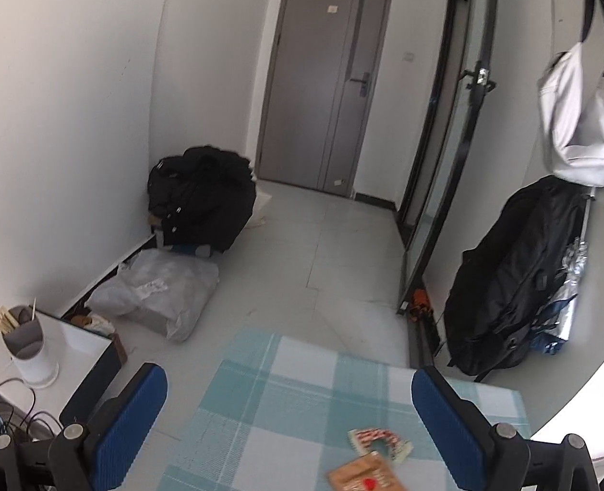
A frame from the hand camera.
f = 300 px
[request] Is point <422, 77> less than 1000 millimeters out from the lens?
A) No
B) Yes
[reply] A
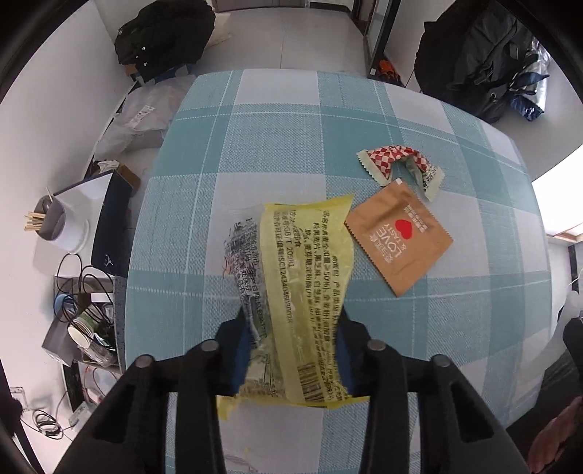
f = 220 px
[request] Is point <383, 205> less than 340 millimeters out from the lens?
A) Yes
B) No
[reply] A
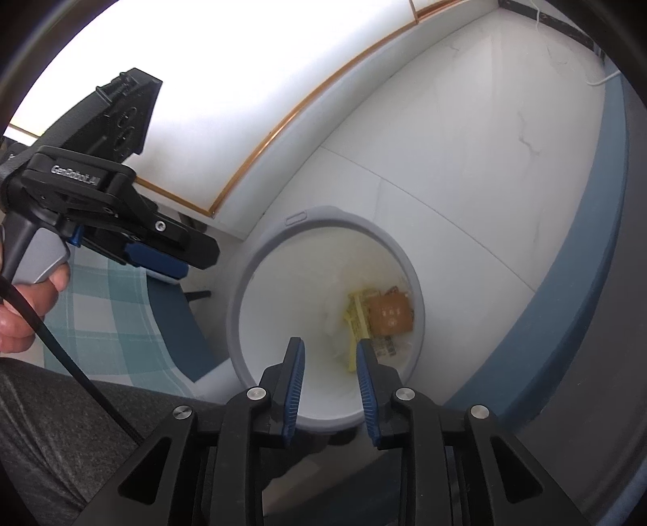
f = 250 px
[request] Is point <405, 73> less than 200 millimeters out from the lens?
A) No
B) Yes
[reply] A
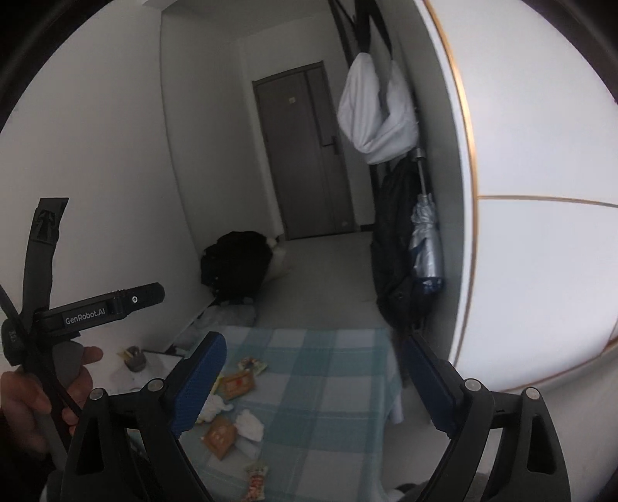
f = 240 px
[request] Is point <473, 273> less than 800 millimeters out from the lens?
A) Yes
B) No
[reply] A
